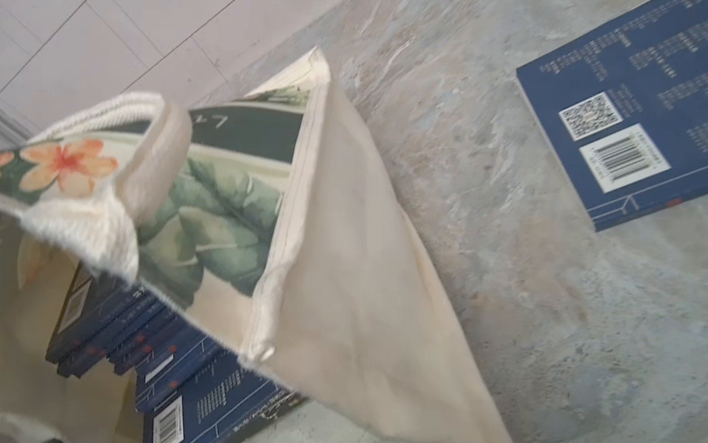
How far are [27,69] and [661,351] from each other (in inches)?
34.13

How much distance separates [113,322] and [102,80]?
0.561m

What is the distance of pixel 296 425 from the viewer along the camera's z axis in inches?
10.73

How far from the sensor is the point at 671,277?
0.755ft

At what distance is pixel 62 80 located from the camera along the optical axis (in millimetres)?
661

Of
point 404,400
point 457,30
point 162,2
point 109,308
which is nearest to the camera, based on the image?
point 404,400

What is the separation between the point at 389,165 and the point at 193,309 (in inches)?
10.14

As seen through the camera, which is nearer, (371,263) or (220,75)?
(371,263)

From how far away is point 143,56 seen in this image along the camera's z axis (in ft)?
2.100

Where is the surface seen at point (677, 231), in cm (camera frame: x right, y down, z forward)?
(15.9, 0.6, 24.0)

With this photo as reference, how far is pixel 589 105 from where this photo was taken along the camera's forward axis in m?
0.290

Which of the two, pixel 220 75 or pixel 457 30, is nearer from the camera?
pixel 457 30

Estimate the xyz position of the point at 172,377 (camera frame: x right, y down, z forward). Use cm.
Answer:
(-12.9, 10.3, 27.5)

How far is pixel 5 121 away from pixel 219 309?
0.859 metres

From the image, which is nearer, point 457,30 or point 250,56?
point 457,30

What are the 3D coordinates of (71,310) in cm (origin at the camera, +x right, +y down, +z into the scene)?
(-21.2, 6.2, 28.2)

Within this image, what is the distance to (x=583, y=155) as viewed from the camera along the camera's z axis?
27.5 centimetres

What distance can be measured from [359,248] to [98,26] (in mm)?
631

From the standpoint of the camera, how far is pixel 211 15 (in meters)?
0.603

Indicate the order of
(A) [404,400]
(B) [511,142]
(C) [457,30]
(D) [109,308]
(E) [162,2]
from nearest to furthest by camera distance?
(A) [404,400], (D) [109,308], (B) [511,142], (C) [457,30], (E) [162,2]

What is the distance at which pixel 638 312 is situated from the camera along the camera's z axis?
0.748 ft

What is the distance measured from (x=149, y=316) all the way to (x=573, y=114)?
11.89 inches

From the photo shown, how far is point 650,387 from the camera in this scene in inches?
8.25
